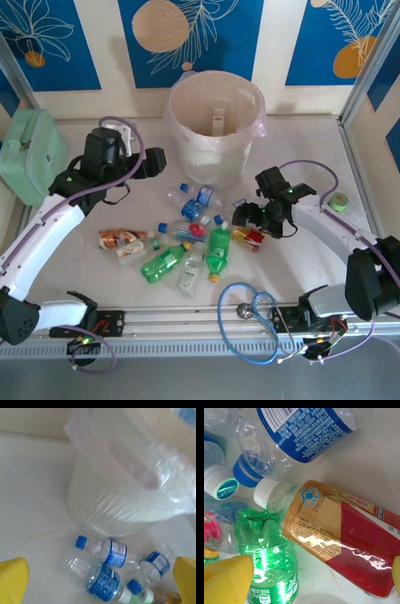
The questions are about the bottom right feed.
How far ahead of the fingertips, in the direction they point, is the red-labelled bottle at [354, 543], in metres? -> 0.013 m
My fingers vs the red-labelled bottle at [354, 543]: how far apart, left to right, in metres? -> right: 0.020 m
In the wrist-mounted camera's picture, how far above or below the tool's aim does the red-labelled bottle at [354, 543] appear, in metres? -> up: 0.004 m
